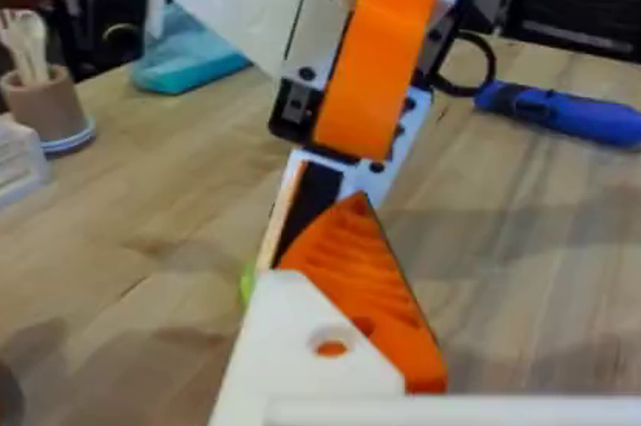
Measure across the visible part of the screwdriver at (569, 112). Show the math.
Physical span ≈ 4.2 cm
Edges: (566, 132), (573, 96)
Span in pixels = √((573 − 566)² + (132 − 96)²) = 37 px
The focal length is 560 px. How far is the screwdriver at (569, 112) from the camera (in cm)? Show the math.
Depth = focal length × physical span / span in pixels = 560 × 4.2 / 37 = 63.6 cm
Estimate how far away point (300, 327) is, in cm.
10.9
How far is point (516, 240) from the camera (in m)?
0.487
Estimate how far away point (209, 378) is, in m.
0.347
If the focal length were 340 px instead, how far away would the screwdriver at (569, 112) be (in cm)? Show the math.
Depth = focal length × physical span / span in pixels = 340 × 4.2 / 37 = 38.6 cm
